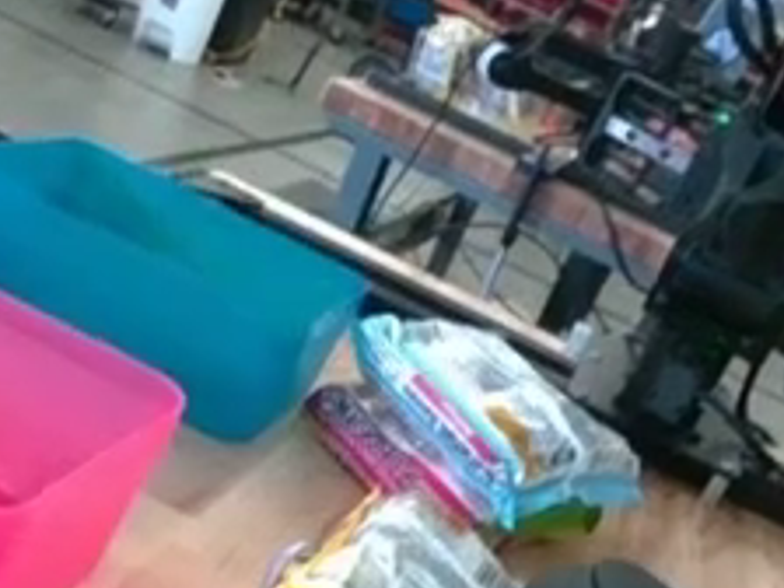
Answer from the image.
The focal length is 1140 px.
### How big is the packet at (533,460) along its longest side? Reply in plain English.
About 14.1cm.

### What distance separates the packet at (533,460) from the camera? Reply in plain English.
Approximately 51.2cm.

